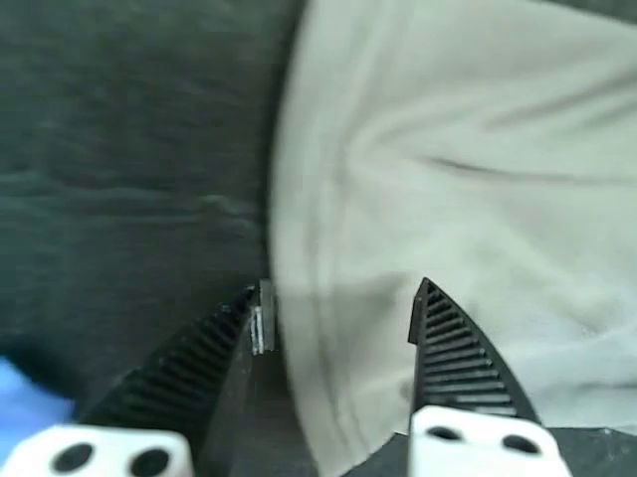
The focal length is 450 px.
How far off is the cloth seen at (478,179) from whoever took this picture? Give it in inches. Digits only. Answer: 5.5
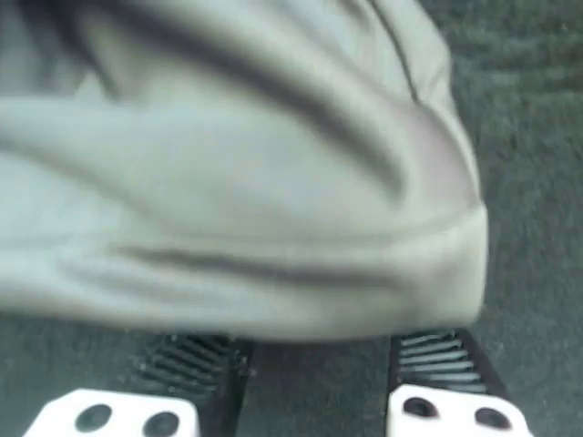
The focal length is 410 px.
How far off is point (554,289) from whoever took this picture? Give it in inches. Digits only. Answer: 5.2
